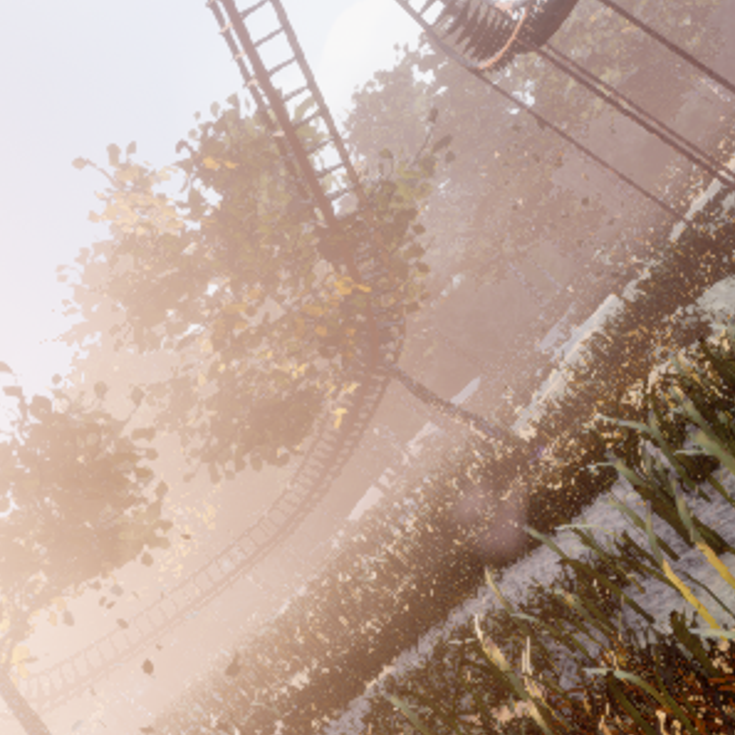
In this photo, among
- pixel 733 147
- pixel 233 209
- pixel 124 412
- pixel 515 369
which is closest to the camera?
pixel 233 209

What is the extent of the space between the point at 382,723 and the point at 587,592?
3698 mm

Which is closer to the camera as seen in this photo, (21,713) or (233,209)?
(21,713)

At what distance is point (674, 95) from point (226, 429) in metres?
50.3

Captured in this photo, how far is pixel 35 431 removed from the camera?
16912 mm

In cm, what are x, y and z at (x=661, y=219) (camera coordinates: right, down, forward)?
(1717, -811, 5169)

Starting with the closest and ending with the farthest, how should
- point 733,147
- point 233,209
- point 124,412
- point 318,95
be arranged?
point 318,95 < point 233,209 < point 733,147 < point 124,412

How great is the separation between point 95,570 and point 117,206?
21975 mm

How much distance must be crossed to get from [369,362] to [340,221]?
7.41 meters

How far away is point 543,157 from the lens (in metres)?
78.2

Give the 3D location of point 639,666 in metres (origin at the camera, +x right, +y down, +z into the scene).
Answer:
(1.88, 2.09, 5.36)

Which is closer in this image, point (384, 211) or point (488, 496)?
point (488, 496)

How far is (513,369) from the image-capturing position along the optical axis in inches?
2983

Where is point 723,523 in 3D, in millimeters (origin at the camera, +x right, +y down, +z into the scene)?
(3233, 1481, 7431)

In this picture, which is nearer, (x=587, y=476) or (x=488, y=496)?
(x=587, y=476)

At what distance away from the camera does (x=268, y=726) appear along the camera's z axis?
18677 millimetres

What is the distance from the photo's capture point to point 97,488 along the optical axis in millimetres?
17410

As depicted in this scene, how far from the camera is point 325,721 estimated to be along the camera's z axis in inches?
540

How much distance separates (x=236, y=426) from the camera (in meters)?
32.6

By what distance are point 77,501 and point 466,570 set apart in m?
9.08

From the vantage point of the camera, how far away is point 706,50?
6853 cm

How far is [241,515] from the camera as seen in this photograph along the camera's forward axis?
76.3 m

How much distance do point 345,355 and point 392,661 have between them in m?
18.0
